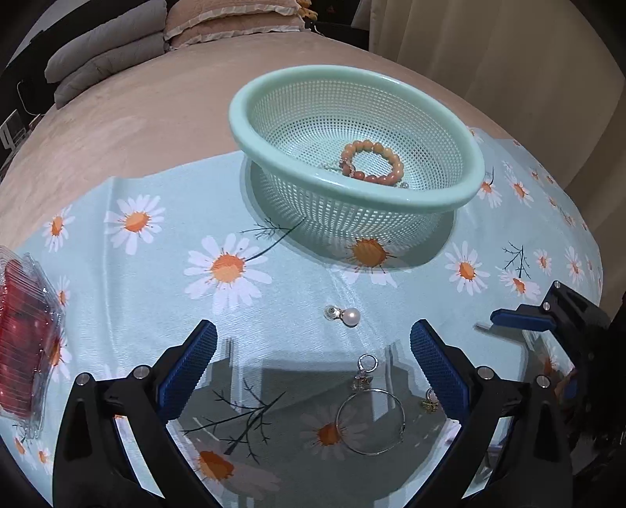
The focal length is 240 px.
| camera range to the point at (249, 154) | 0.123 m. |
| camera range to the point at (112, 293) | 0.131 m. |
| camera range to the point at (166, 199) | 0.180 m. |
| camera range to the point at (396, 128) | 0.235 m. |
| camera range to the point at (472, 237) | 0.204 m. |
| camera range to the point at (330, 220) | 0.165 m. |
